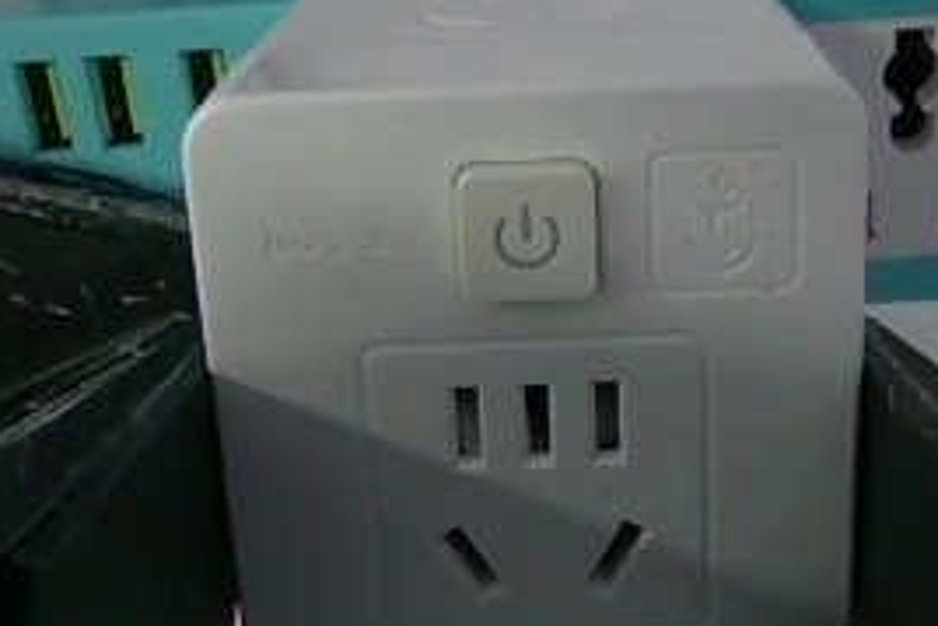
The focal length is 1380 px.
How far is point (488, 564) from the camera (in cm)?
12.7
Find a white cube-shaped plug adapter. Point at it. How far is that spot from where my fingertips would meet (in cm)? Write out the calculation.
Where the fingertips would meet: at (543, 348), depth ≈ 14.9 cm
White cube-shaped plug adapter: at (533, 222), depth ≈ 11.6 cm
Ahead = object depth − fingertip depth = 11.6 − 14.9 = -3.3 cm
Right of the fingertips ≈ -0.1 cm
Down from the fingertips ≈ -1.5 cm
Distance = √(ahead² + right² + down²) = √((-3.3)² + (-0.1)² + (-1.5)²) = 3.6 cm
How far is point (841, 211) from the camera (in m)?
0.12
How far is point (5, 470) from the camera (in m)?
0.10
